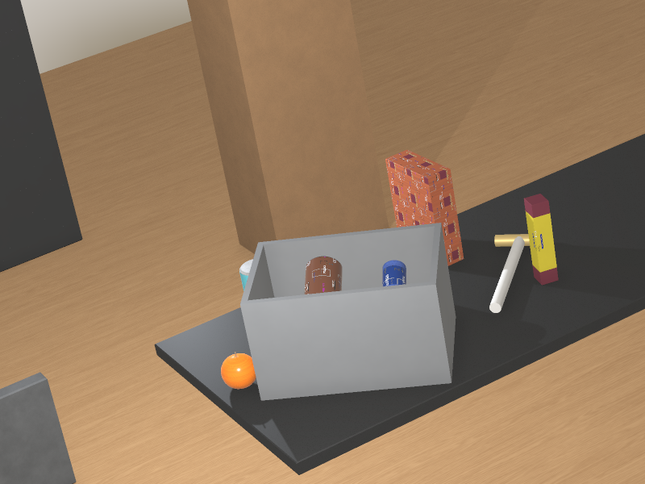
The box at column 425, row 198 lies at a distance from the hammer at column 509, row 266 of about 0.2m.
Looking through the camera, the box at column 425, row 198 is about 3.7m away.
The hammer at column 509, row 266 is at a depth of 3.7m.
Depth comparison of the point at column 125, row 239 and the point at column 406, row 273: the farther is the point at column 125, row 239.
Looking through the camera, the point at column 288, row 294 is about 3.6m away.
